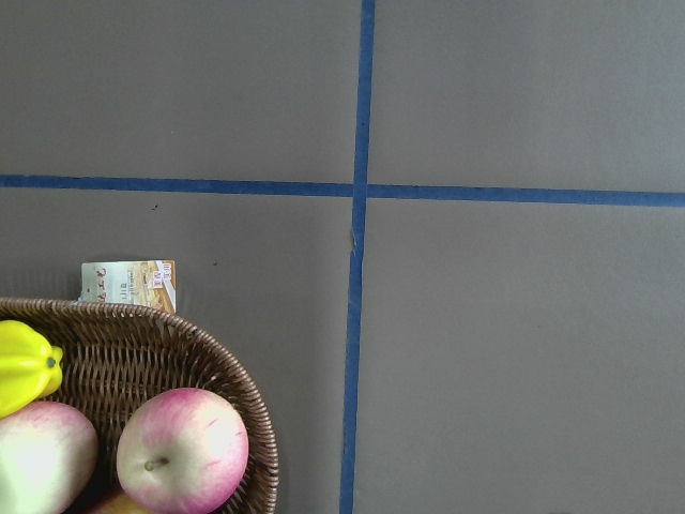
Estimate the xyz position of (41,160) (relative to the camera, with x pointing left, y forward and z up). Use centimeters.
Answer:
(24.1, 39.3, 7.6)

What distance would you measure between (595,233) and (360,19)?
0.235m

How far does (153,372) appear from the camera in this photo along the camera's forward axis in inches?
14.83

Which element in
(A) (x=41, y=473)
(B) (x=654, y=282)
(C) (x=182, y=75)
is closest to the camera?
(A) (x=41, y=473)

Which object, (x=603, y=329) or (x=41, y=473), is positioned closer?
(x=41, y=473)

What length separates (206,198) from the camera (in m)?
0.382

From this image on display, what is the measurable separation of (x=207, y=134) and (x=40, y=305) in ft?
0.561

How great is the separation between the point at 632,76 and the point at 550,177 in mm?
92

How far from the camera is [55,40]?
15.40 inches

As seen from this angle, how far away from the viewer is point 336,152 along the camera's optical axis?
0.374m

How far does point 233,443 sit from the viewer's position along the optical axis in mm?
312

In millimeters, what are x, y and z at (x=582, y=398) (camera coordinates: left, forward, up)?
(-175, 361, -105)

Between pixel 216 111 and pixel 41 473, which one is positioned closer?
pixel 41 473

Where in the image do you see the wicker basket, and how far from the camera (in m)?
(139, 343), 0.375 m

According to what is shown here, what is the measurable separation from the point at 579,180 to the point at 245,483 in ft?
1.058

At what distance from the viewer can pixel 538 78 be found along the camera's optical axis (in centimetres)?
36.1

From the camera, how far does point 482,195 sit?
36.5 centimetres

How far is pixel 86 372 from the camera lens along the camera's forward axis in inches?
14.97
